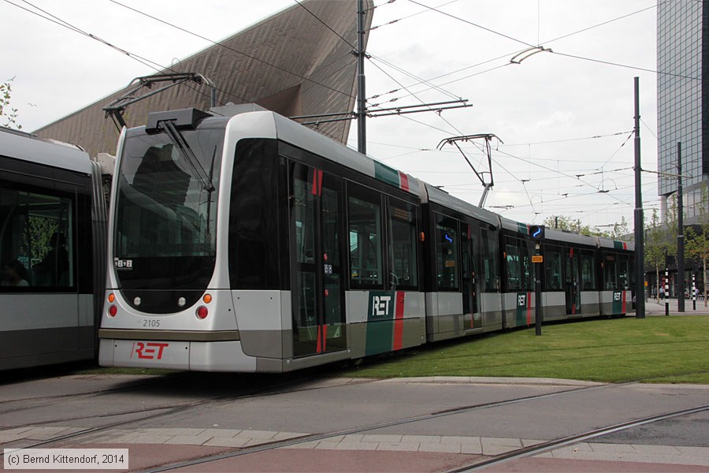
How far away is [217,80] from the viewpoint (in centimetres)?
3866

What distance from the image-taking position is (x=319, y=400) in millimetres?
7965

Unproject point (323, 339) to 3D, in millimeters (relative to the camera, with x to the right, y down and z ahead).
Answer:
(-414, 1366, 9141)

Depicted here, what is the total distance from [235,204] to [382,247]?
3.68 meters

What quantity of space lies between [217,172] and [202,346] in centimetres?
203

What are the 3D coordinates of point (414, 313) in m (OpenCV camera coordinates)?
(1.10, 1.40, 12.55)

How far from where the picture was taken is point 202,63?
3759 centimetres

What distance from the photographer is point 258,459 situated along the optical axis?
17.2 feet

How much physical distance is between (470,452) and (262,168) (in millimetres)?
4236

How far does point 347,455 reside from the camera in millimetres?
5379

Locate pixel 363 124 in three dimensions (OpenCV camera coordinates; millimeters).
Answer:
(228, -2831, 17344)

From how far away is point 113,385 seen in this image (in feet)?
29.9

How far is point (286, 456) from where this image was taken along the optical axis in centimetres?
533

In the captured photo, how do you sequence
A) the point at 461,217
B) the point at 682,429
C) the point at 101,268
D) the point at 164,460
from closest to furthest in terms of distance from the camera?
1. the point at 164,460
2. the point at 682,429
3. the point at 101,268
4. the point at 461,217

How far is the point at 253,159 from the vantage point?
8.22 meters

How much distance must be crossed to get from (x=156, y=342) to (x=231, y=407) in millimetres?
1272

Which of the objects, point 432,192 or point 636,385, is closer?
point 636,385

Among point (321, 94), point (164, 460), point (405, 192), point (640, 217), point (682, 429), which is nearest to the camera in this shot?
point (164, 460)

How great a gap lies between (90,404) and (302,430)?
2.79 m

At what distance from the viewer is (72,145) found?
420 inches

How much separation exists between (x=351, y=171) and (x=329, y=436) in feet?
16.8

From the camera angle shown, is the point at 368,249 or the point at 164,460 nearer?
the point at 164,460

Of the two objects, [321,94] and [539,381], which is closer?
[539,381]
